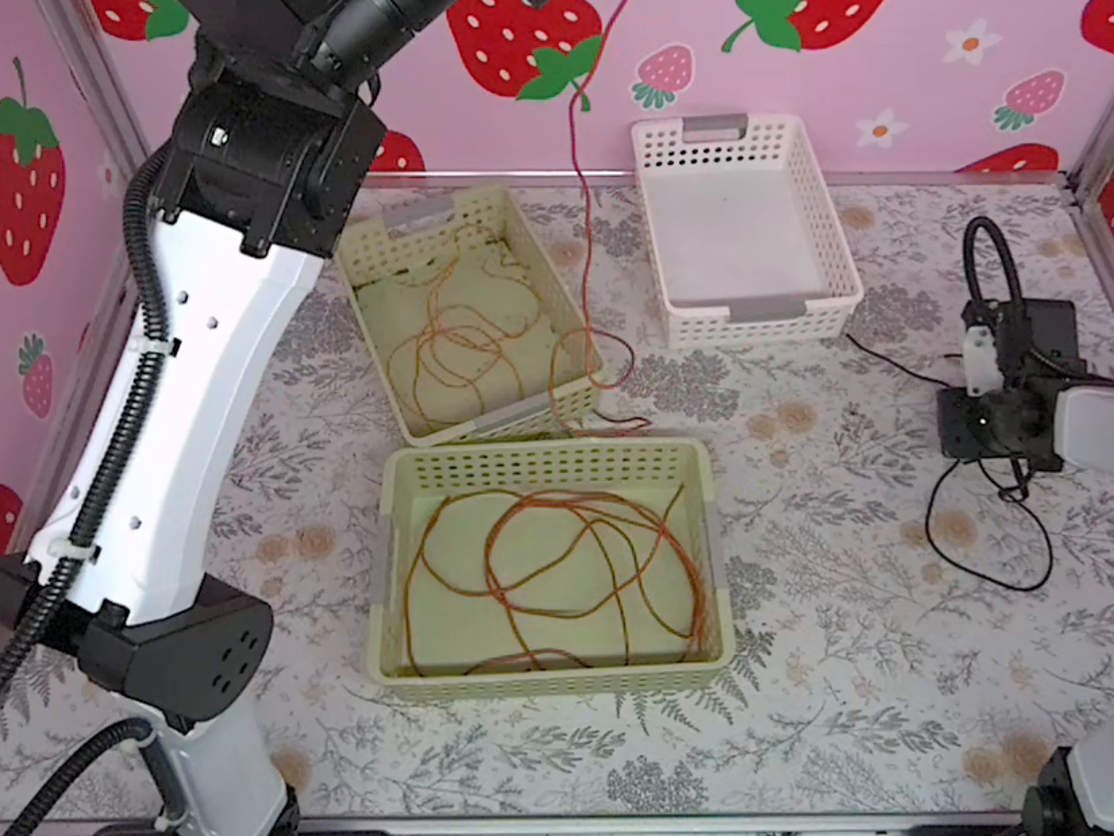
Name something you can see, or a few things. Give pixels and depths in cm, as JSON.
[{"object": "small green basket", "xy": [470, 324], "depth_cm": 109.4}]
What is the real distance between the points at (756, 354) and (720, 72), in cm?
33.5
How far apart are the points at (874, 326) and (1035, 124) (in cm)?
35.2
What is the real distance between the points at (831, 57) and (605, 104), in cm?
26.8
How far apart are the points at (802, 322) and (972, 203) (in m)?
0.334
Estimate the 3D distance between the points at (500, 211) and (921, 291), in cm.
49.2
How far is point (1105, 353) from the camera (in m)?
1.075
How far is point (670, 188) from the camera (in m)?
1.225
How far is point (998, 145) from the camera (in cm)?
123.8
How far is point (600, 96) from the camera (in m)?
1.181
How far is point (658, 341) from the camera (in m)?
1.083
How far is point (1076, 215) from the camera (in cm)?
123.3
